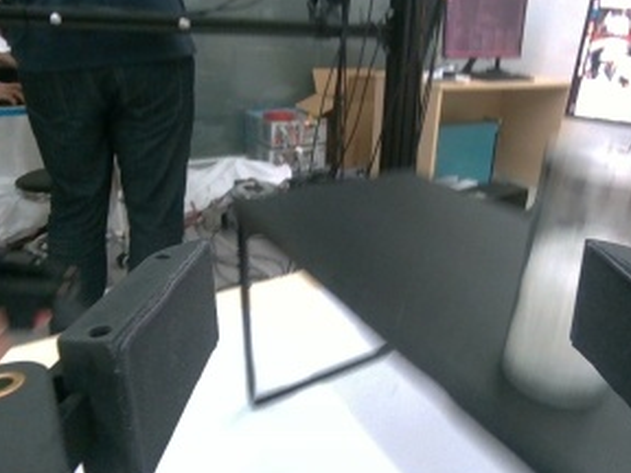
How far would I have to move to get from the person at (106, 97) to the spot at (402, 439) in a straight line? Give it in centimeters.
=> about 101.6 cm
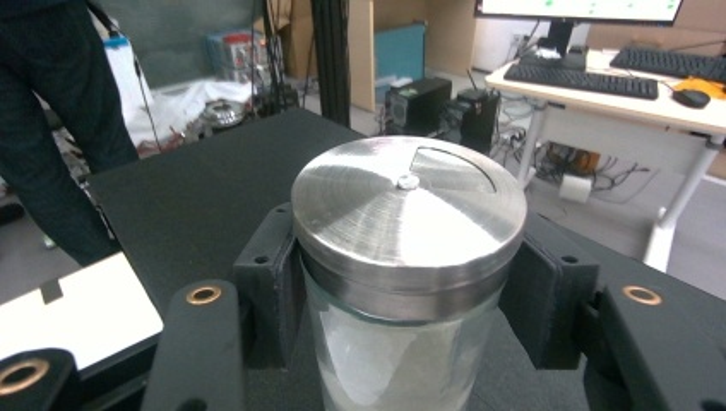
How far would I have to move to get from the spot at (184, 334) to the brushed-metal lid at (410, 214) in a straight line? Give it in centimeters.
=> about 4.7 cm
